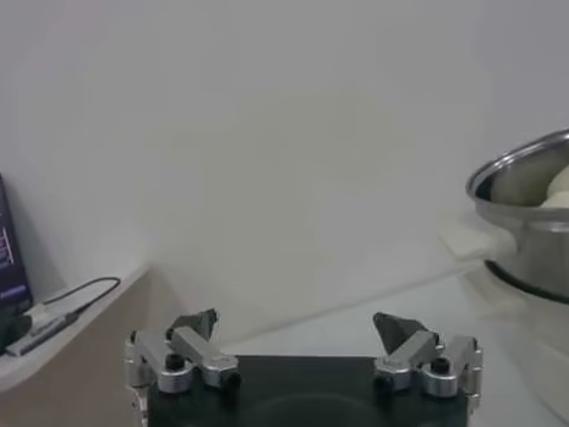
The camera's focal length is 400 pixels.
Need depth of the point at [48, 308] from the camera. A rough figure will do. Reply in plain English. The point at [48, 308] sits 24 in from the camera.
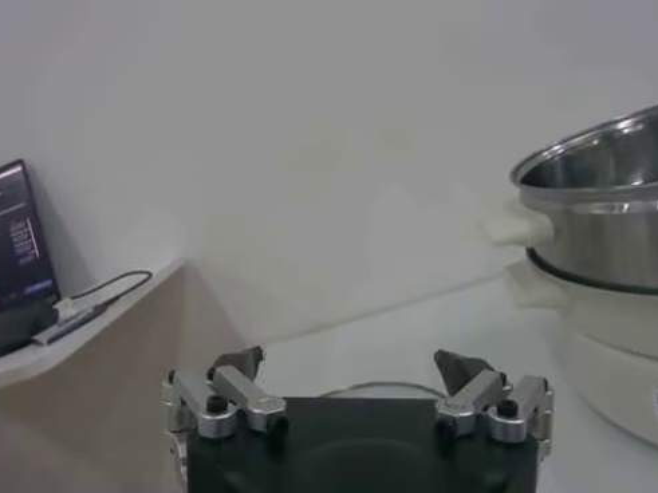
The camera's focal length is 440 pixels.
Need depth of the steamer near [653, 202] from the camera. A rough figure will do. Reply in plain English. The steamer near [653, 202] sits 10 in from the camera.
